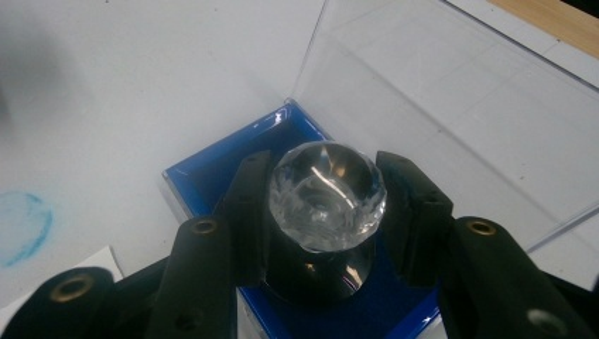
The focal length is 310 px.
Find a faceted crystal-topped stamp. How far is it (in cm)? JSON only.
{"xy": [327, 194], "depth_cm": 9.0}
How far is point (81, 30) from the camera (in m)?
0.244
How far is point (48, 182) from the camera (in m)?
0.174
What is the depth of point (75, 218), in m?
0.163
